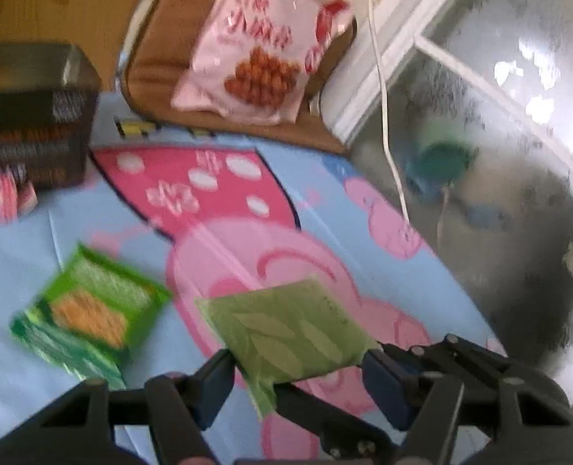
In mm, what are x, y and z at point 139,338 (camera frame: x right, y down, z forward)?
(-79, 54, 177)

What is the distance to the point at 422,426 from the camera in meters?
0.067

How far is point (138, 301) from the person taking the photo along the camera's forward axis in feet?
0.605

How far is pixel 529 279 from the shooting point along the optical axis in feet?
1.617

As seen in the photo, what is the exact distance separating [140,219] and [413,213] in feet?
1.692

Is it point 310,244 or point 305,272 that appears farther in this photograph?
point 310,244

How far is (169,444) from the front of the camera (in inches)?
2.43

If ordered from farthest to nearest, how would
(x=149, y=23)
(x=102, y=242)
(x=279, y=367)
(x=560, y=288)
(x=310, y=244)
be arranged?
(x=560, y=288)
(x=149, y=23)
(x=310, y=244)
(x=102, y=242)
(x=279, y=367)

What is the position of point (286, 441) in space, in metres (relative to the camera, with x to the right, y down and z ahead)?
(-0.001, 0.118, 0.184)

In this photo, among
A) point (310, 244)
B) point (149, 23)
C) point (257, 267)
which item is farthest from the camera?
point (149, 23)

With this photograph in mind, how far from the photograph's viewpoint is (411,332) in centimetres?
31.6

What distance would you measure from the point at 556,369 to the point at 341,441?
0.546 metres

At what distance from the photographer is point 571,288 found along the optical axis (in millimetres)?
439

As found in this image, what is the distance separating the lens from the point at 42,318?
14.5 centimetres

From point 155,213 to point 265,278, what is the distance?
3.86 inches

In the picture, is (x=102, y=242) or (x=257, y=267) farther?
(x=257, y=267)

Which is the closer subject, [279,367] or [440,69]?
[279,367]

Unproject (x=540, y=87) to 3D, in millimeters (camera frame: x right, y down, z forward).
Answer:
(395, -244, 447)

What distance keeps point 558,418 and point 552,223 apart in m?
0.531

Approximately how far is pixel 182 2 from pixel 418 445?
506mm

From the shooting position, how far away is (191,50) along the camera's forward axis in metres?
0.454

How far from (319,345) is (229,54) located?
1.254 ft

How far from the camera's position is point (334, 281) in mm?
313
